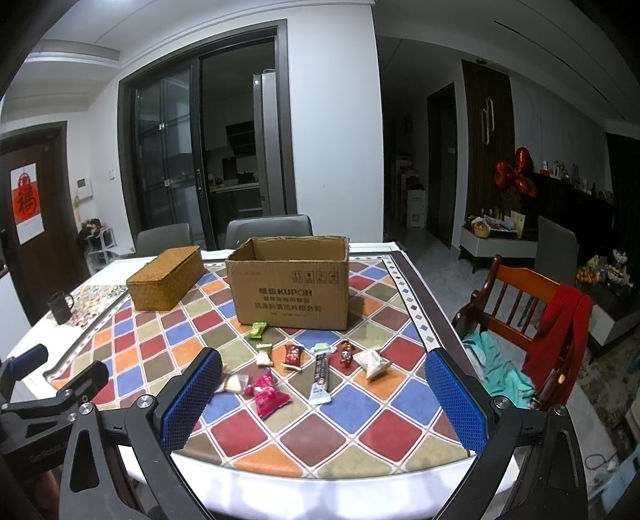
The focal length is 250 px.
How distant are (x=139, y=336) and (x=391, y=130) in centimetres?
447.2

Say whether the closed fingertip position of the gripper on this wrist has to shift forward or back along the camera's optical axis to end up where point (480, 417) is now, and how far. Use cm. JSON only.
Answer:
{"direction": "back", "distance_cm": 7.1}

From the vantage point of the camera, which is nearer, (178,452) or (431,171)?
(178,452)

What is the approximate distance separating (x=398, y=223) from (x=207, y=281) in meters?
3.61

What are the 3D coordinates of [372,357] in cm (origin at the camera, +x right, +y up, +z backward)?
(7.7, -13.1, -37.5)

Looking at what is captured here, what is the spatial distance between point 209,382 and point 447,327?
0.48m

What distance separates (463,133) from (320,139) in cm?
175.6

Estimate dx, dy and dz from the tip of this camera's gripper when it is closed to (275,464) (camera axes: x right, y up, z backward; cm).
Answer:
(-6.2, -20.1, -11.0)

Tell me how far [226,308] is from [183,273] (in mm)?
200

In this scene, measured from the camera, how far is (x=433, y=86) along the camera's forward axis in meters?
2.39

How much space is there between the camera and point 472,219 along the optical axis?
2.19 meters

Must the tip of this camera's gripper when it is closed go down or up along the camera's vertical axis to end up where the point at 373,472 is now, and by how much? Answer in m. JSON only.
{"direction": "down", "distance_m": 0.202}

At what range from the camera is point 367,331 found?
476 mm

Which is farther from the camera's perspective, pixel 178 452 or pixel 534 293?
pixel 534 293

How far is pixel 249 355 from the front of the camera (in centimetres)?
42.9

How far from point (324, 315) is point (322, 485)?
0.31 m

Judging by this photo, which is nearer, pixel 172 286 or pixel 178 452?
pixel 178 452

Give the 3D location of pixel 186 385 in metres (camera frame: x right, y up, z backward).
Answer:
(-0.052, -0.041, -0.076)

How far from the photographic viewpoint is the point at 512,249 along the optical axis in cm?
202.5

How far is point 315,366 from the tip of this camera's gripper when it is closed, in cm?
29.8

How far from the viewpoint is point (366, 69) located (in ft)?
3.87

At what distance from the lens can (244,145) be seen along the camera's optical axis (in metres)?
3.32

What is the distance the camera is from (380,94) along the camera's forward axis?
1.26 m

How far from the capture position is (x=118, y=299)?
24.75 inches

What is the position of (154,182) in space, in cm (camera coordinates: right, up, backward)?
(-145.3, 79.6, -164.0)

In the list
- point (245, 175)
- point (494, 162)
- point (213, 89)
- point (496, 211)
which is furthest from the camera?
point (245, 175)

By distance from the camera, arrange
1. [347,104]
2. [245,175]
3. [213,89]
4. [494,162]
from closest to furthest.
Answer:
[347,104] → [494,162] → [213,89] → [245,175]
